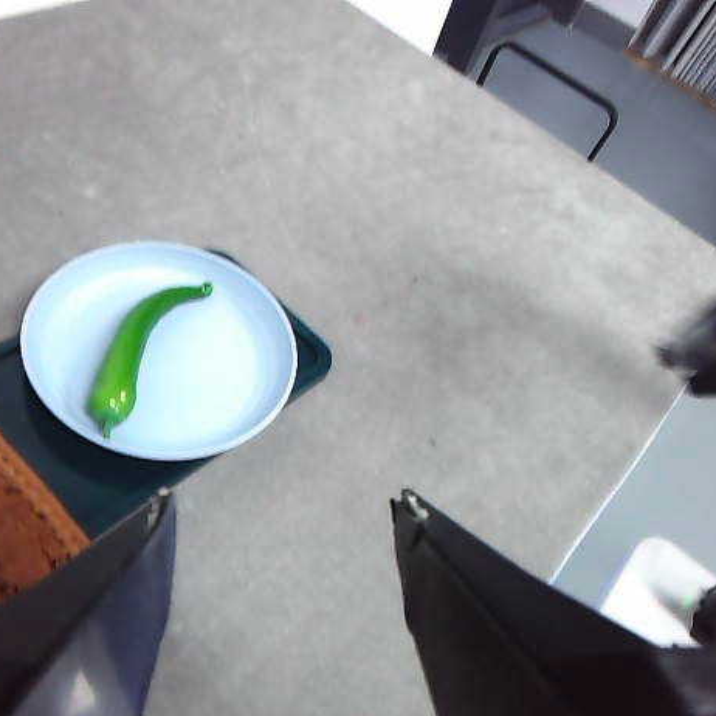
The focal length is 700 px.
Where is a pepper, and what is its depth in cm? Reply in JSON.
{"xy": [115, 386], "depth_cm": 48.9}
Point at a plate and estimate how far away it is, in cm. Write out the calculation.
Pixel: (219, 363)
Edge pixels: (22, 351), (295, 351)
Apparent span = 295 - 22 = 273 px
Physical span ≈ 20.1 cm
Depth = focal length × physical span / apparent span = 700 × 20.1 / 273 = 51.5 cm
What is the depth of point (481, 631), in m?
0.090
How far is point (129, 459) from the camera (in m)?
0.480
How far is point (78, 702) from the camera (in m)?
0.085
